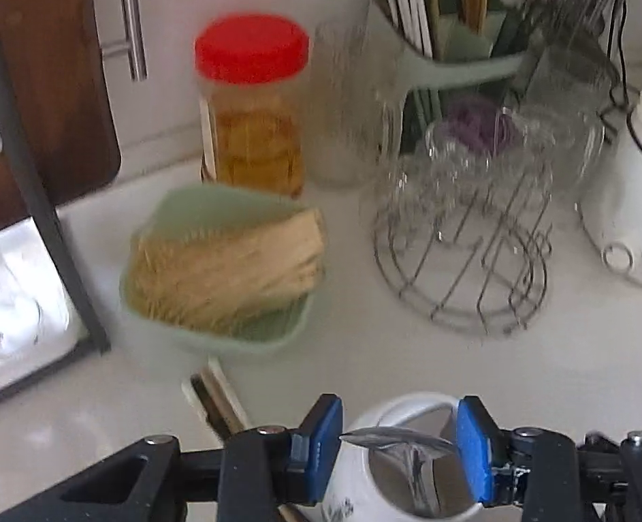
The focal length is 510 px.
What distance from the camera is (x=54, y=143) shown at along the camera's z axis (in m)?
0.331

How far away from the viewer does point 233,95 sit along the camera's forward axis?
37.9 cm

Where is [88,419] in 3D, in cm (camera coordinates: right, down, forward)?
(-17.8, 11.4, 34.3)

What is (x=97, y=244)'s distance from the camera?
17.51 inches

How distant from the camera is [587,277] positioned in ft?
1.561

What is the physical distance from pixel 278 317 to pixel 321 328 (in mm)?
53

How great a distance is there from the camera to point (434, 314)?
1.407 feet

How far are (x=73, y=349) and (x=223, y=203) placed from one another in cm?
16.8

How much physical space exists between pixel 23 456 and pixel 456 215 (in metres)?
0.450

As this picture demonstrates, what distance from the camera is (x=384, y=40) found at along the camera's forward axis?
1.451 feet

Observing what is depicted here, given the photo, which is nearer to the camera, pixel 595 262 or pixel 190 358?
pixel 190 358

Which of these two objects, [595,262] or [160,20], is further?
[595,262]

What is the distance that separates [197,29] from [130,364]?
284 millimetres

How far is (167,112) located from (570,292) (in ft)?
1.409

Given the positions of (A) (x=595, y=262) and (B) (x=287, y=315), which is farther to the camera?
(A) (x=595, y=262)

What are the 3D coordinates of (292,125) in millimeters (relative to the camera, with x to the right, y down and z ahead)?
(-26, -114, 423)

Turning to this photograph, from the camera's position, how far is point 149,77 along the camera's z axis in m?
0.422

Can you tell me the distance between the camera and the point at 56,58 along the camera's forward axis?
299mm

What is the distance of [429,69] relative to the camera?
0.434m

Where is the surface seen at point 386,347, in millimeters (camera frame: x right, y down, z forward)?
(52, 70, 406)

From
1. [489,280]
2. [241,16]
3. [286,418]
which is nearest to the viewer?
[286,418]

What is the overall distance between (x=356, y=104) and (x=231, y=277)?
201 millimetres

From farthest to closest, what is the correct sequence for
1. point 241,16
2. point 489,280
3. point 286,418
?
point 489,280
point 241,16
point 286,418
